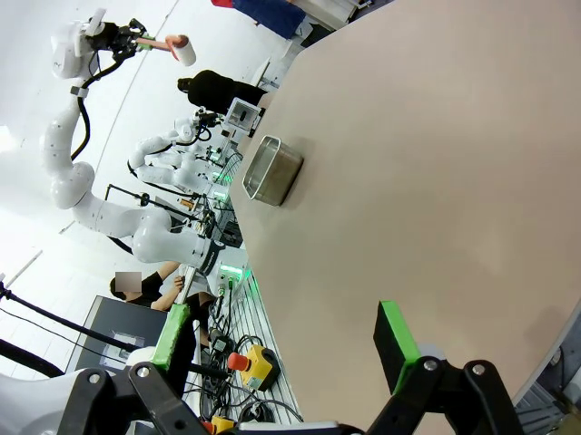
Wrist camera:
Q: Please report the distance between the lens and the table near (436, 181).
Options: 276 mm | 158 mm | 90 mm
A: 276 mm
Q: i need the depth for the spot at (455, 353)
Options: 116 mm | 70 mm | 193 mm | 318 mm
A: 193 mm
Q: How far from the camera would you say the spot at (481, 162) is?
Options: 234 mm | 474 mm | 115 mm | 961 mm
A: 234 mm
Q: Between the spot at (481, 162) and the table near (436, 181), how far is it?
Options: 95 mm | 179 mm | 50 mm | 337 mm
A: 50 mm
Q: Taking depth into account, what's the distance between the spot at (545, 232) and the spot at (548, 334)?
Options: 65 mm | 31 mm
A: 65 mm
Q: The spot at (151, 13): less than 8000 mm from camera?
Options: Yes | No
A: Yes
Q: In three-dimensional space, how far apart are the spot at (151, 13) and the spot at (101, 46)?
Options: 7655 mm | 5055 mm | 17552 mm | 11591 mm
A: 5055 mm
Q: Find the depth of the spot at (101, 46).
Options: 672 mm | 478 mm
A: 672 mm
